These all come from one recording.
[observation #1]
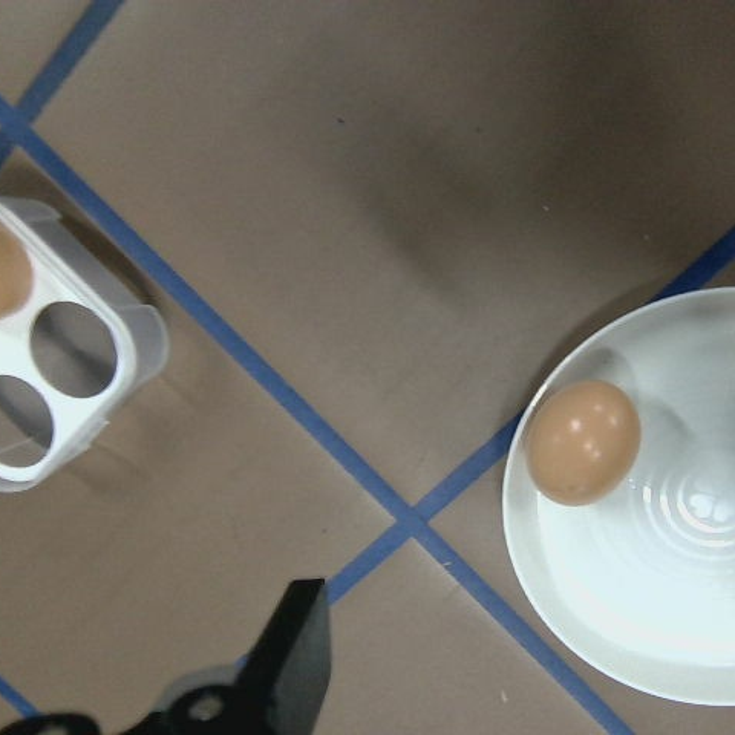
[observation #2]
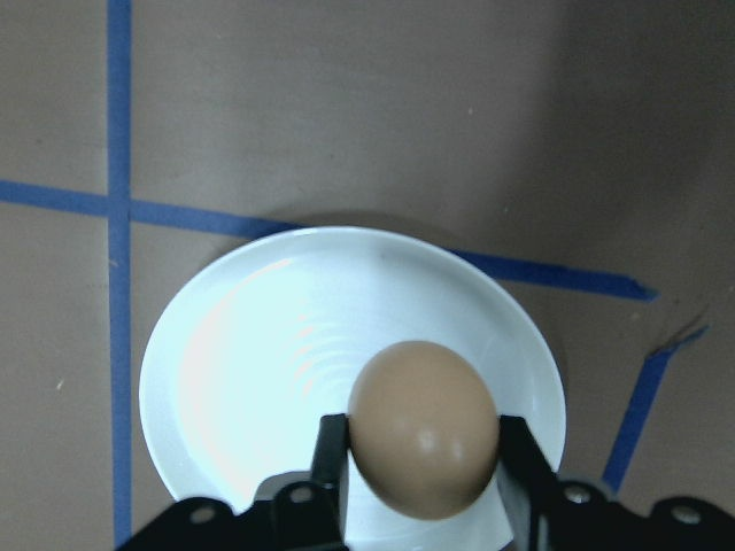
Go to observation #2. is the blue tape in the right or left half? right
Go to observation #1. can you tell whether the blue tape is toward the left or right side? left
